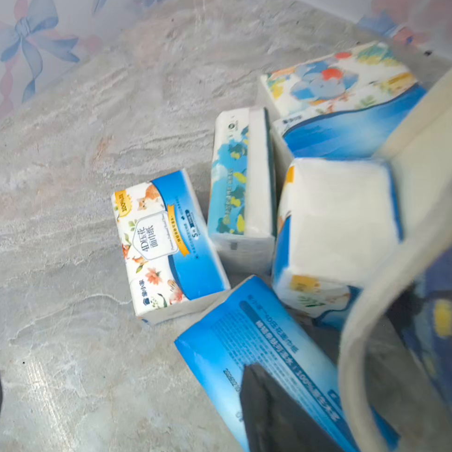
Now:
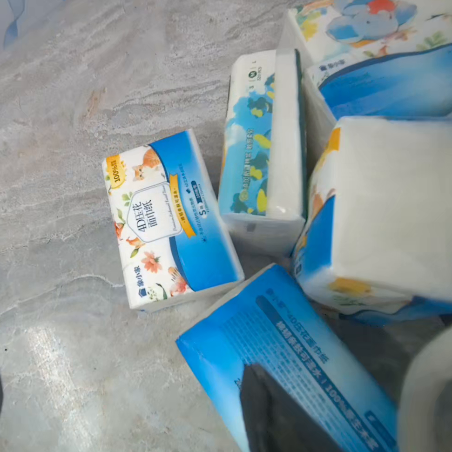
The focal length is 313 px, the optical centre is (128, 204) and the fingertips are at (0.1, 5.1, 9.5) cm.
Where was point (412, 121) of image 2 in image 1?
[344, 161]
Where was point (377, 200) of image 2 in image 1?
[321, 217]
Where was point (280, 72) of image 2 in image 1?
[253, 124]
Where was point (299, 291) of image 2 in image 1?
[274, 298]
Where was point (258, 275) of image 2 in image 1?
[241, 284]
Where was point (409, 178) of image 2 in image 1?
[343, 201]
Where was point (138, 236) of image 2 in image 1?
[142, 255]
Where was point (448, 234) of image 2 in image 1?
[371, 241]
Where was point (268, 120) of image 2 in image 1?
[244, 161]
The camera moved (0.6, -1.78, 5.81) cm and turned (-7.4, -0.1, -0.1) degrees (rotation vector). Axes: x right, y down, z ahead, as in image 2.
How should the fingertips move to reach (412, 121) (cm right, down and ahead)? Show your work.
In image 1: (344, 161)
Lens distortion: small
Without the rotation = (344, 161) rotated by (7.4, 0.1, 0.1) degrees = (351, 119)
Shift in x = 351 - 412 = -61 px
Pixels from centre = 351 - 128 = 223 px
Depth = (focal length * move right - pixels from centre * move ahead) / shift = (313 * 0.6 - 223 * 5.81) / (-61) = (187.8 - 1295.63) / (-61) = -1107.83 / (-61) = 18.2 cm
Right of the camera: about 16.6 cm
Down from the camera: about -4.5 cm
From the fingertips = (right, down, depth) - fingertips = (16.6, -4.5, 18.2) - (0.1, 5.1, 9.5) = (16.5, -9.6, 8.7) cm
Would the fingertips close on that exact spot? no
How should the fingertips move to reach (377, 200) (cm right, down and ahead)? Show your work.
In image 1: (321, 217)
Lens distortion: small
Without the rotation = (321, 217) rotated by (7.4, 0.1, 0.1) degrees = (322, 177)
Shift in x = 322 - 377 = -55 px
Pixels from centre = 322 - 128 = 194 px
Depth = (focal length * move right - pixels from centre * move ahead) / shift = (313 * 0.6 - 194 * 5.81) / (-55) = (187.8 - 1127.14) / (-55) = -939.34 / (-55) = 17.1 cm
Right of the camera = (x - centre x) * depth / focal length = (377 - 128) * 17.1 / 313 = 13.6 cm
Down from the camera = (y - centre y) * depth / focal length = (200 - 204) * 17.1 / 313 = -0.2 cm
From the fingertips = (right, down, depth) - fingertips = (13.6, -0.2, 17.1) - (0.1, 5.1, 9.5) = (13.5, -5.3, 7.6) cm
Would the fingertips close on that exact spot? no
